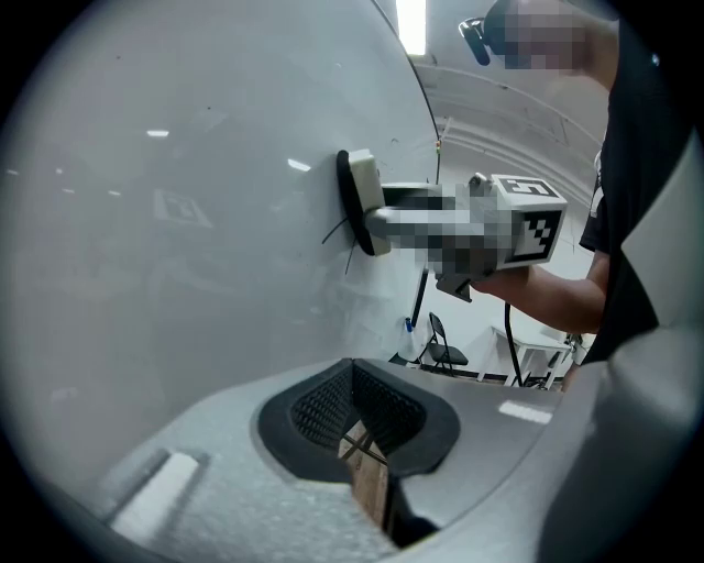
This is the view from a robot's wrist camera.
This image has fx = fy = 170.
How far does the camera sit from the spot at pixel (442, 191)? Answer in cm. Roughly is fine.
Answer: Around 17 centimeters.
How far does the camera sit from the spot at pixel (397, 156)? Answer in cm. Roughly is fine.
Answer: Around 27 centimeters.
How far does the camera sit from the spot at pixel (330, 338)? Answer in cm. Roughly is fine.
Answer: Around 22 centimeters.
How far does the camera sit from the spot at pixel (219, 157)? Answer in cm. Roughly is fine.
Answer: Around 8 centimeters.
